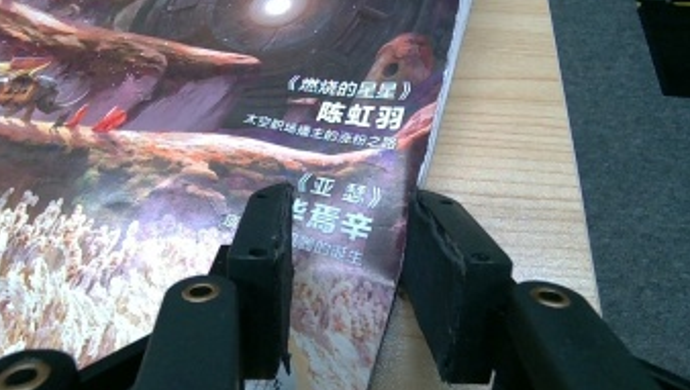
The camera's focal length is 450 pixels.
### Is pixel 478,117 in front of pixel 299,188, as seen from the camera? Return a boolean.
False

### How far is pixel 517,135 from pixel 299,188?
2.8 inches

### How much larger is the depth of pixel 517,135 than that of pixel 474,380?
2.3 inches

